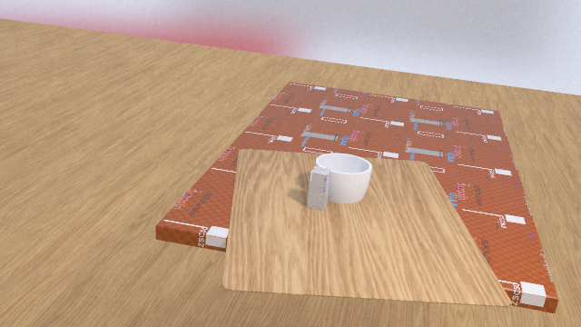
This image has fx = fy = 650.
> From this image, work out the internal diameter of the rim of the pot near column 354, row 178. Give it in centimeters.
9.7
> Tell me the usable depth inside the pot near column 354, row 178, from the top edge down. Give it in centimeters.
6.1
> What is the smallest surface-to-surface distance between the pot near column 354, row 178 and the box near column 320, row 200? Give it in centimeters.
0.6
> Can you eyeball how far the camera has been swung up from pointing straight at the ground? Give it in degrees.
69
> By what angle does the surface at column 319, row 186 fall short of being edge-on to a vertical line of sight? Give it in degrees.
0
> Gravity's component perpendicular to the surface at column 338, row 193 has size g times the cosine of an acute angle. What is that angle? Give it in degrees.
79
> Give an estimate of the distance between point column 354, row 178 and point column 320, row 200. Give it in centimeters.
7.6
